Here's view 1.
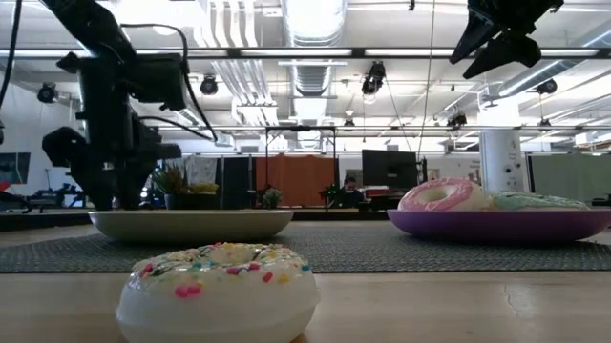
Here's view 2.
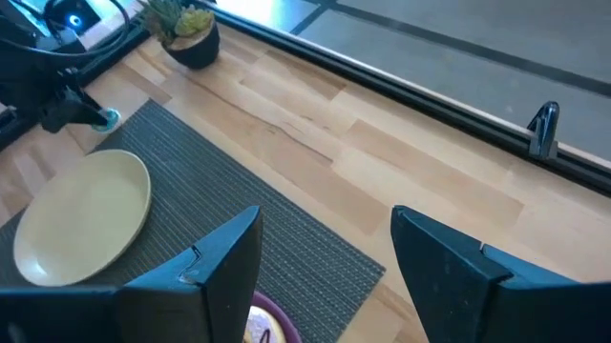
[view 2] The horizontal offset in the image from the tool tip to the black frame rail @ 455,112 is 183 mm to the right.
